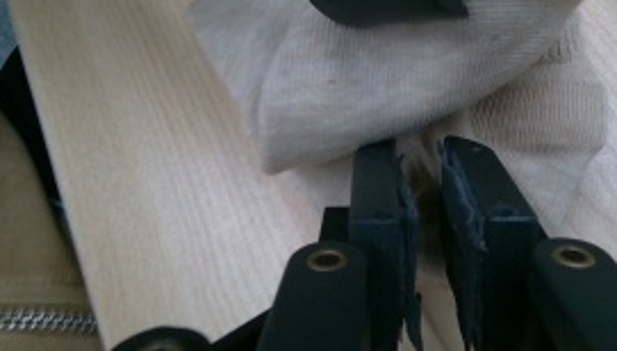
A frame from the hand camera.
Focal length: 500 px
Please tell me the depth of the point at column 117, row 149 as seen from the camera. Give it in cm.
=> 15.0
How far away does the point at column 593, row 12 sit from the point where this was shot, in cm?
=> 12.1
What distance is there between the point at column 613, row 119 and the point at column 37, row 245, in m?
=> 0.184
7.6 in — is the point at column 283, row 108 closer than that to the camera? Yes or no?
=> Yes.
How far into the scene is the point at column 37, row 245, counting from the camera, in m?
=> 0.184
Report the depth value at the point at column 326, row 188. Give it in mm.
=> 116
